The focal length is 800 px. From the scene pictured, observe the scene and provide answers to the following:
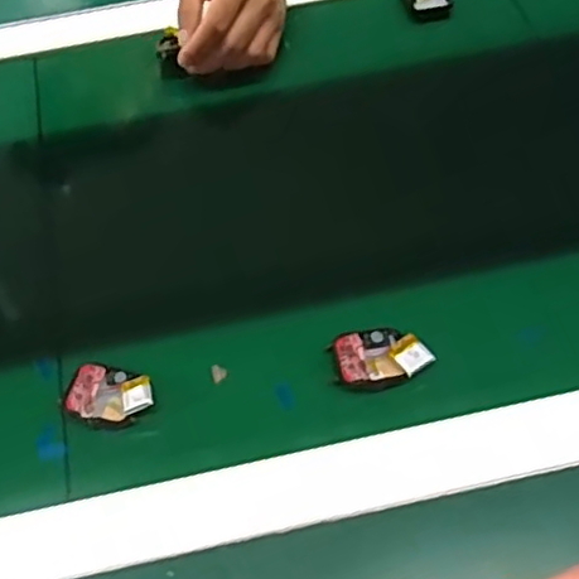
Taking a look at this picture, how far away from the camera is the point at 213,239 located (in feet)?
3.89

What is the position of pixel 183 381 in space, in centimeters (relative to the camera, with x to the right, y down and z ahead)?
(-6.5, 5.5, 47.9)

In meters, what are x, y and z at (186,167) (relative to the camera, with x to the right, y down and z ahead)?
(-0.152, -0.179, 1.153)

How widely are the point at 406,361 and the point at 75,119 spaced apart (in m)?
0.78

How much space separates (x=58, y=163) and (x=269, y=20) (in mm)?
595

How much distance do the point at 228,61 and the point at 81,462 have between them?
1.095ft

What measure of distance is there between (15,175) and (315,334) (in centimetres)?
76.4

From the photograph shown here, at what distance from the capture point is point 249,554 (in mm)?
414

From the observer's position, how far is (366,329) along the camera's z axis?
49.0 cm

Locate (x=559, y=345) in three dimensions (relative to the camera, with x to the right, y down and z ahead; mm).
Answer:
(164, 34, 501)

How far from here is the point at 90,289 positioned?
3.887 feet

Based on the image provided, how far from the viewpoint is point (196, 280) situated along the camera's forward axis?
1208 mm

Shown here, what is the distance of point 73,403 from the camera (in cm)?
46.2

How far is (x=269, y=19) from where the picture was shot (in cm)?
61.9

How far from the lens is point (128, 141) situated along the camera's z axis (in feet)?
3.71

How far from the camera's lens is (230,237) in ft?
3.88
